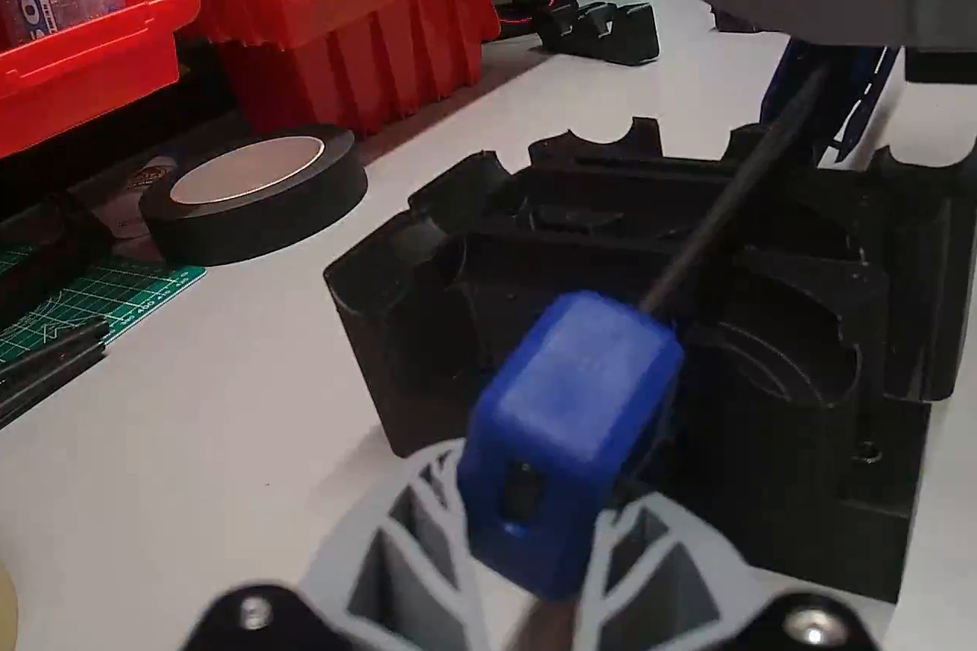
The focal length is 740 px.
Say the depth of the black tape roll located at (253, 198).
32.6 cm
